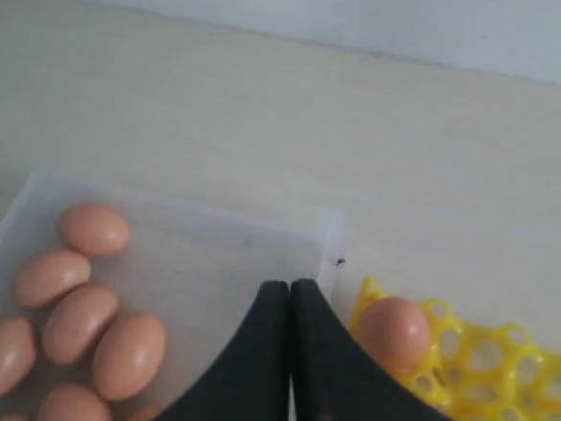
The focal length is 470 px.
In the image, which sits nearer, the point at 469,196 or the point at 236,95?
the point at 469,196

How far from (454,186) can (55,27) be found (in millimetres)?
463

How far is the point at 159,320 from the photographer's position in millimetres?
328

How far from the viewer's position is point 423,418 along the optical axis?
0.064 m

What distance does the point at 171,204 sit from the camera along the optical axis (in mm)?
408

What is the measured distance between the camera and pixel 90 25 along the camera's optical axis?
1.741 feet

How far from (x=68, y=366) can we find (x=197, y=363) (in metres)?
0.093

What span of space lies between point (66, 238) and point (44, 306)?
0.166 ft

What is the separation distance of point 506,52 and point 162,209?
1.108 ft

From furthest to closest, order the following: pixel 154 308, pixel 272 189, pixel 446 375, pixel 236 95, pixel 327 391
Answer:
pixel 236 95 > pixel 272 189 > pixel 154 308 > pixel 446 375 > pixel 327 391

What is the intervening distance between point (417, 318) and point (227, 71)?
12.41 inches

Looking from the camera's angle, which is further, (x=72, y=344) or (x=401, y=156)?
(x=401, y=156)

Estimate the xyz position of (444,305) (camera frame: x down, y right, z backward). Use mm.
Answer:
(63, 109, -321)

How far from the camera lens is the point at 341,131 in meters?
0.436

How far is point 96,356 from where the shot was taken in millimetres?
314

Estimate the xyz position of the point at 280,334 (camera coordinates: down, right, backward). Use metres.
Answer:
(0.024, 0.000, -0.092)

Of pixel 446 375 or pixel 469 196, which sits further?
pixel 469 196

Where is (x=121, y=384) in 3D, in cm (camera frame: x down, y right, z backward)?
(10.8, -9.9, -30.6)

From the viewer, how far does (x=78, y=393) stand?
0.305 metres

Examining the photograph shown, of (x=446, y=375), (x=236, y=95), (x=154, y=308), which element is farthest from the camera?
(x=236, y=95)

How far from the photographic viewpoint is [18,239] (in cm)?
40.2

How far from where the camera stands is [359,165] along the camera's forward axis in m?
0.417

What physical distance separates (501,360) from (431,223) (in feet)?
0.384
